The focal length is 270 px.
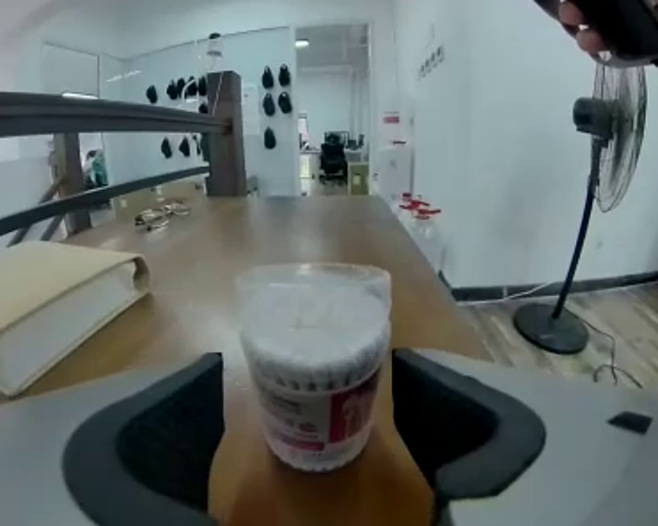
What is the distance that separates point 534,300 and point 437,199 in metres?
0.897

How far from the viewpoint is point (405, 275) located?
0.867 ft

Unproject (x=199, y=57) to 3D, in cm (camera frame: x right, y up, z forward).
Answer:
(-158.0, 250.2, 247.7)

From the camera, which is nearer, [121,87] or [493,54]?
[493,54]

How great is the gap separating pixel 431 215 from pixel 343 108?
3746 millimetres

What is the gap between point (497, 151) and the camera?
3.812ft

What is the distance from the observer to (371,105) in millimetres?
2731

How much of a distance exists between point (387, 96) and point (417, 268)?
7.533ft

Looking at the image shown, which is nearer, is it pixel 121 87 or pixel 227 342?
pixel 227 342

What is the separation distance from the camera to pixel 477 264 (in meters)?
1.422

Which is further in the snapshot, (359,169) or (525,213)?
(359,169)

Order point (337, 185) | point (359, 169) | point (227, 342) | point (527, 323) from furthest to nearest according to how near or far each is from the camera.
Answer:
point (337, 185) → point (359, 169) → point (527, 323) → point (227, 342)

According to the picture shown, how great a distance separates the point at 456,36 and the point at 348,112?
358.7 cm

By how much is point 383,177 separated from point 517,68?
54.58 inches

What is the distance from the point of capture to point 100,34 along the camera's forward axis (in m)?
1.886

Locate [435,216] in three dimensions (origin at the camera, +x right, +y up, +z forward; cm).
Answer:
(62.4, 25.9, 149.9)

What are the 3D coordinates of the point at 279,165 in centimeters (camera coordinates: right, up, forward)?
(-59.5, 117.2, 303.5)

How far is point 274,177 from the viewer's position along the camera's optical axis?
3100 millimetres

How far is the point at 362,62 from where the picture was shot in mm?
3403

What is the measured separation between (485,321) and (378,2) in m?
3.344

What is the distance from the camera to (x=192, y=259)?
306 millimetres

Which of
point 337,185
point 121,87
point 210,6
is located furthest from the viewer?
point 337,185

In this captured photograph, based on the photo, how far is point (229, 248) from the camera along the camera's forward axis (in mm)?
336
